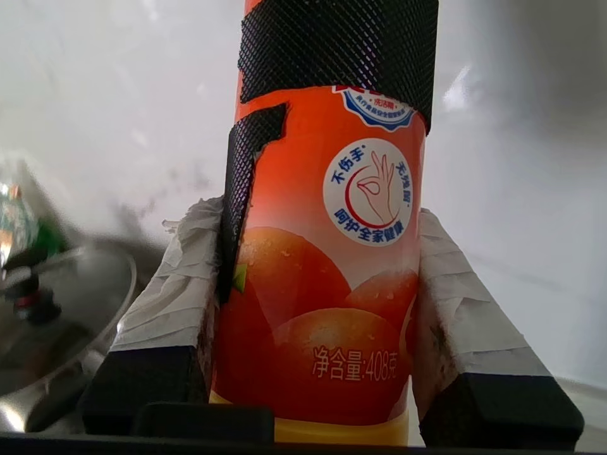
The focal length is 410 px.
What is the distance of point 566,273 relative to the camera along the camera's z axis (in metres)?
0.328

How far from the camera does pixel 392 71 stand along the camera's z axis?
0.103m

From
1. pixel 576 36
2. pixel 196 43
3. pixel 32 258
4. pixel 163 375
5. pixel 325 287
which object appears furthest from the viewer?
pixel 32 258

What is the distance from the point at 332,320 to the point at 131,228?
0.501 metres

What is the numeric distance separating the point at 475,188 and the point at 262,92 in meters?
0.250

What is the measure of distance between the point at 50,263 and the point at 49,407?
0.916 ft

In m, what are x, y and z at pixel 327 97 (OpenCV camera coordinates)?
(0.006, -0.031, 0.100)

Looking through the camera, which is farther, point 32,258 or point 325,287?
point 32,258

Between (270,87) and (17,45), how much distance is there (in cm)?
49.0

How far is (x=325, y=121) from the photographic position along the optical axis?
0.328 ft

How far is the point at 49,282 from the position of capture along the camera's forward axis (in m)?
0.533

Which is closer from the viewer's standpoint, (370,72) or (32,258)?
(370,72)

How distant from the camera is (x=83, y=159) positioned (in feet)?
1.635

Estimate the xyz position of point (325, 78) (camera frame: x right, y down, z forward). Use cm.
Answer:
(0.5, -3.6, 10.1)

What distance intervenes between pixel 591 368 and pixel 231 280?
388mm

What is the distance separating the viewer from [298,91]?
3.99 inches

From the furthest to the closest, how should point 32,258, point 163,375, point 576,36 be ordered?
1. point 32,258
2. point 576,36
3. point 163,375

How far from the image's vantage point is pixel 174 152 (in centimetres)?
41.9

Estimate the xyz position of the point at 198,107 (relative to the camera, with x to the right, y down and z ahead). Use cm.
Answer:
(-9.8, -11.1, 37.2)

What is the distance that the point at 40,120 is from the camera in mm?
498

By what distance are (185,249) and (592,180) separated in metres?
0.281

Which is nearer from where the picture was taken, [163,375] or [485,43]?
[163,375]

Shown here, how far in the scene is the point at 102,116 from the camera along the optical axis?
439 millimetres
